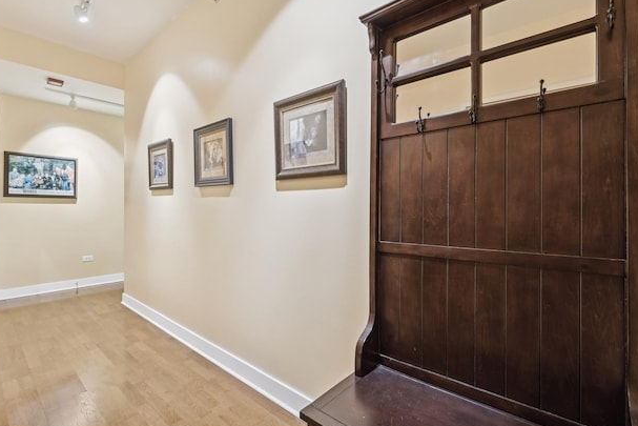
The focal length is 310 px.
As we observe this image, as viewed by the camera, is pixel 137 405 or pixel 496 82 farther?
pixel 137 405

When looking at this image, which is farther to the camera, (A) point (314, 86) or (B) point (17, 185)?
(B) point (17, 185)

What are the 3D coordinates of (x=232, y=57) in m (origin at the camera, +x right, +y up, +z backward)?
(-0.64, 1.17, -2.33)

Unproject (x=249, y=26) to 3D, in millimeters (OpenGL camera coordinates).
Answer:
(-484, 1303, -2178)

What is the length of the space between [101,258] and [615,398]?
6.13 m

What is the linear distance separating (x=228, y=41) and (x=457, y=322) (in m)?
2.42

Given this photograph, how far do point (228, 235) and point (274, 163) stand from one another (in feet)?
2.49

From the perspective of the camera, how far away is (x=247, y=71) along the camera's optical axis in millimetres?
2210

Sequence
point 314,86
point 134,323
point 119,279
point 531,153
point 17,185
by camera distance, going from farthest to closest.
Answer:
point 119,279
point 17,185
point 134,323
point 314,86
point 531,153

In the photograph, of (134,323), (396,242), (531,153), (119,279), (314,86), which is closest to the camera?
(531,153)

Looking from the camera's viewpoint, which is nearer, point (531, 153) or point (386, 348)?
point (531, 153)

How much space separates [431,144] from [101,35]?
3741 mm

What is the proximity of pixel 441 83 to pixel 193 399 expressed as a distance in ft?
7.64

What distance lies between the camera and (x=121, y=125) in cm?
530

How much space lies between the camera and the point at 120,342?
293 centimetres

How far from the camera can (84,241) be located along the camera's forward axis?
4959 mm

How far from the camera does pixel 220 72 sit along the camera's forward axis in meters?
2.46

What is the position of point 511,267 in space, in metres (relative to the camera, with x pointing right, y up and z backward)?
(0.65, -0.18, -1.03)

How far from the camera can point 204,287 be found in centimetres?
268

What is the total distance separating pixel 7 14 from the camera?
2.89 metres

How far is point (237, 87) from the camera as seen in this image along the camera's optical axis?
7.56ft

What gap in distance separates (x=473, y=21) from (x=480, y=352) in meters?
1.18

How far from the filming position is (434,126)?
1186 millimetres
